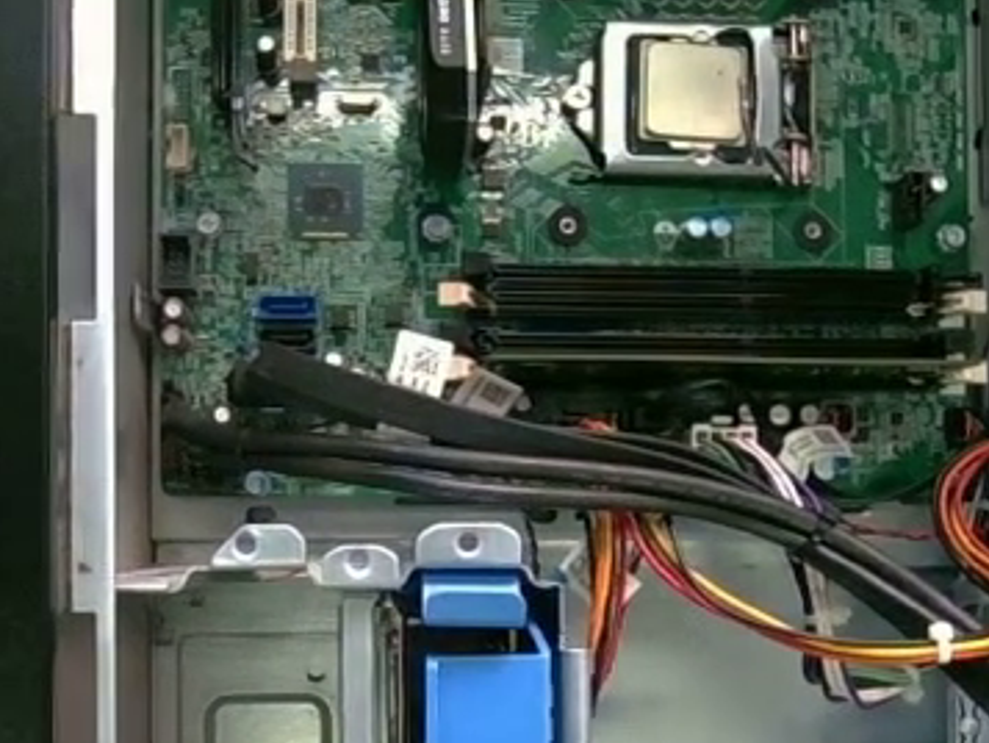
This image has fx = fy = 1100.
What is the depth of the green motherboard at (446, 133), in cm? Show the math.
True size ≈ 24.6 cm
Edge pixels: (159, 133), (968, 133)
Size in the image = 968 - 159 = 809 px
Depth = focal length · true size / size in the image = 1100 · 24.6 / 809 = 33.4 cm
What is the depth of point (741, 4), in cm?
33.0
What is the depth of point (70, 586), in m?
0.167
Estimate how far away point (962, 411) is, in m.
0.329
